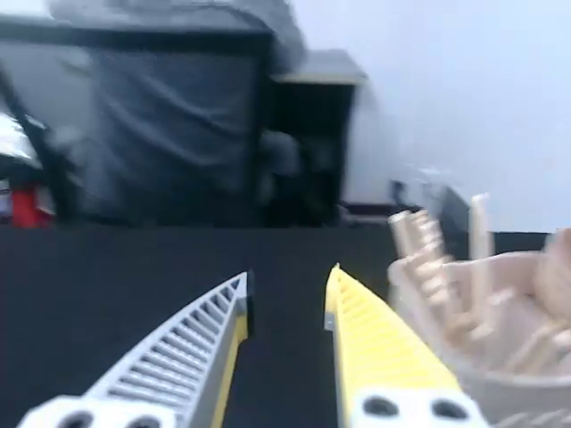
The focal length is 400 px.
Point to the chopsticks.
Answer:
(424,244)

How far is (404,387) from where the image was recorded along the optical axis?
81 millimetres

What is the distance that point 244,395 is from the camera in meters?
0.305

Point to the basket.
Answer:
(517, 358)

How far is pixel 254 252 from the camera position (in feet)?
1.466

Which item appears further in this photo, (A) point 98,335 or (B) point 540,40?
(B) point 540,40

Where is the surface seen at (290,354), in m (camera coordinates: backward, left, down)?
(-0.337, -0.012, 0.121)

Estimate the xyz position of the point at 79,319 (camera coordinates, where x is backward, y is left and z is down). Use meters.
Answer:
(-0.360, 0.173, 0.098)

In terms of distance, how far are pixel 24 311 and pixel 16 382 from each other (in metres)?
0.075

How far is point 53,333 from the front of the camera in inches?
13.65

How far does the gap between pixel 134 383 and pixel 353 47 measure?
4.702 feet

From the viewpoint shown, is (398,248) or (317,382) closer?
(317,382)

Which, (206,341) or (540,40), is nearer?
(206,341)

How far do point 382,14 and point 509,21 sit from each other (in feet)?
1.313

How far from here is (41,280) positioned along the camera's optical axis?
397mm

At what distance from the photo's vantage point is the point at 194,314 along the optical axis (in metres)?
0.106

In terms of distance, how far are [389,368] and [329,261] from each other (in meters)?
0.355

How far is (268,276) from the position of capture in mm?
416

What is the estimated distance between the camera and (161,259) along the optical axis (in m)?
0.431
